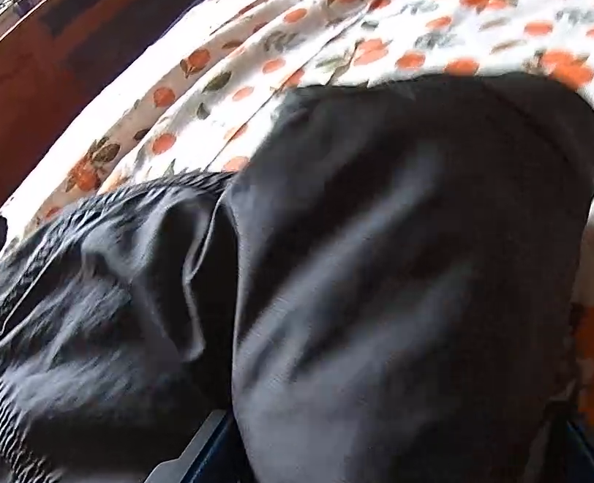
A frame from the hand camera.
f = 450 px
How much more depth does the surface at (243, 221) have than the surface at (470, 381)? by 0.033 m
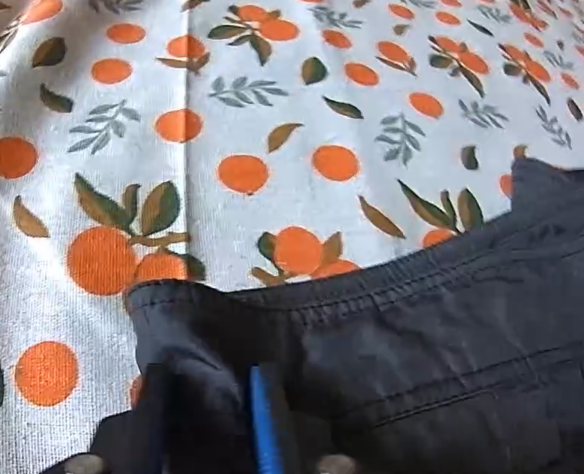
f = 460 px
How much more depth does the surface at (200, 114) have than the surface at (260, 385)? by 0.083 m
